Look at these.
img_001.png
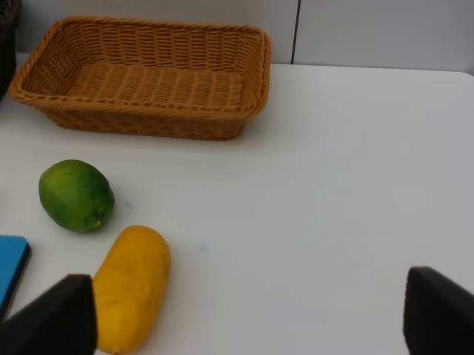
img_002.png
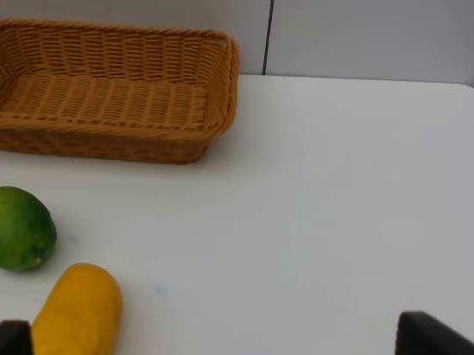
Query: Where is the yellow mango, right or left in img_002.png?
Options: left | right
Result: left
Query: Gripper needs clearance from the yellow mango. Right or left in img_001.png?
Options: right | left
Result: right
